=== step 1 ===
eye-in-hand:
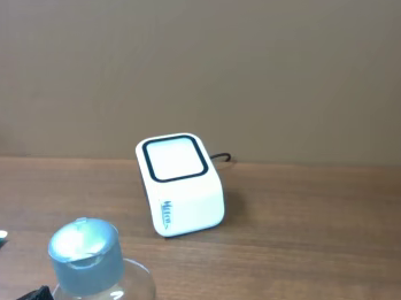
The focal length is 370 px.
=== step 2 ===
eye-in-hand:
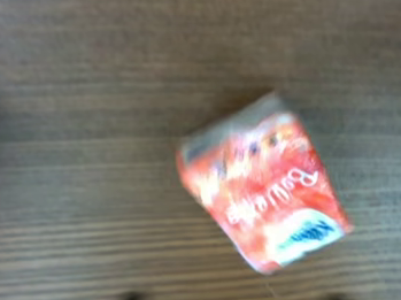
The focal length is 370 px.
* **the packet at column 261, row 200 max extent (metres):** 0.075
